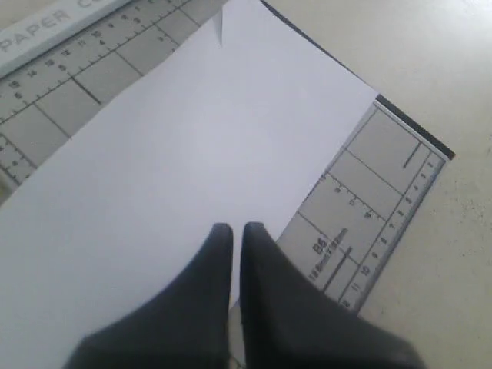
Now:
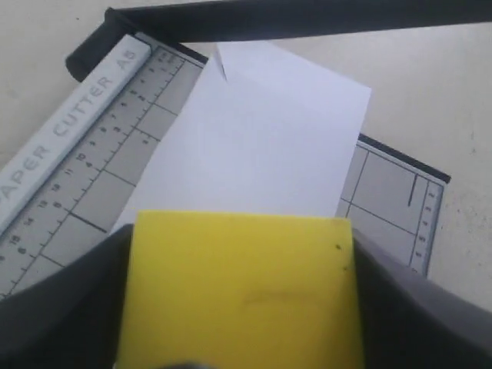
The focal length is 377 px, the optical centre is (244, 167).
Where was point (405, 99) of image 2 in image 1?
[432, 85]
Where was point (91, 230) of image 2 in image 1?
[87, 99]
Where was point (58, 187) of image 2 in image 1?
[67, 53]
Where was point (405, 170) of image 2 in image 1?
[410, 135]
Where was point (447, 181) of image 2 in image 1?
[450, 157]
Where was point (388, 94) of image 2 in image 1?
[416, 76]
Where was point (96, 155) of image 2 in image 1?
[111, 37]
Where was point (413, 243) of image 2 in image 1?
[397, 201]
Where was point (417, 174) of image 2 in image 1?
[420, 142]
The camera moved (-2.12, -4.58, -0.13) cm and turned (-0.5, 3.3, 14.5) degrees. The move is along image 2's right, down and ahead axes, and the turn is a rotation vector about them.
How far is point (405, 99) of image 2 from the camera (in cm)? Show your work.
Match in image 1: (432, 85)
Lens distortion: small
Corrected for the turn = (432, 85) rotated by (0.5, -3.3, -14.5) degrees = (380, 43)
Disparity in y = 43 - 99 = -56 px
Pixels from centre = 43 - 167 = -124 px
Depth = (focal length * move down - pixels from centre * move ahead) / disparity = (377 * (-4.58) - (-124) * (-0.13)) / (-56) = (-1726.66 - 16.12) / (-56) = -1742.78 / (-56) = 31.1 cm
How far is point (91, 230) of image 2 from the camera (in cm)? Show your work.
Match in image 1: (87, 99)
Lens distortion: small
Corrected for the turn = (87, 99) rotated by (0.5, -3.3, -14.5) degrees = (48, 139)
Disparity in y = 139 - 230 = -91 px
Pixels from centre = 139 - 167 = -28 px
Depth = (focal length * move down - pixels from centre * move ahead) / disparity = (377 * (-4.58) - (-28) * (-0.13)) / (-91) = (-1726.66 - 3.64) / (-91) = -1730.3 / (-91) = 19.0 cm
